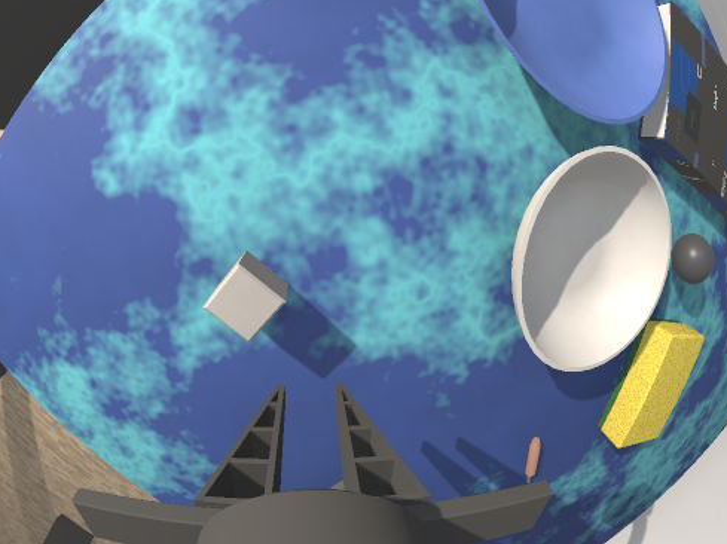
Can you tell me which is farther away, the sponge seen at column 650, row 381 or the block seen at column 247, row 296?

sponge

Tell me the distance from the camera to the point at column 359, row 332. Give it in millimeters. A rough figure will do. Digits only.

203

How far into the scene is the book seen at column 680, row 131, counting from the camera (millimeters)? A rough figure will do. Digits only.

172

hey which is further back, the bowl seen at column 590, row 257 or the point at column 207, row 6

bowl seen at column 590, row 257

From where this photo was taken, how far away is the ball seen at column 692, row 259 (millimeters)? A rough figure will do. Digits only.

198

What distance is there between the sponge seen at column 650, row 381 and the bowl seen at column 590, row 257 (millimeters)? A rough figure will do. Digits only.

122

